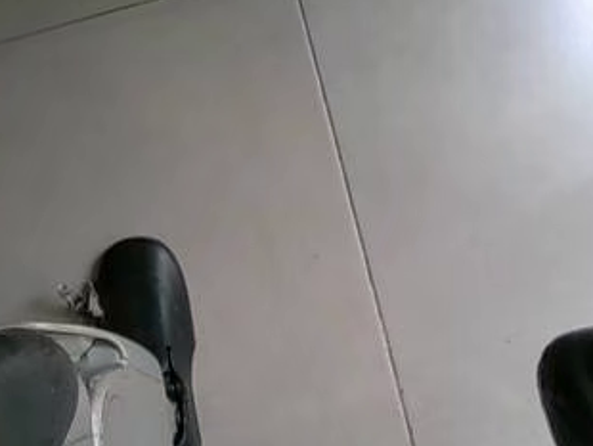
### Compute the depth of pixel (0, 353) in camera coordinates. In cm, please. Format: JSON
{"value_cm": 8.4}

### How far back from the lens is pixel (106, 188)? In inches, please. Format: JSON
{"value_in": 24.6}

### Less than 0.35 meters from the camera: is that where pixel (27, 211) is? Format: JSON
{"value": false}

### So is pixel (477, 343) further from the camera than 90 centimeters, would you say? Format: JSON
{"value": false}

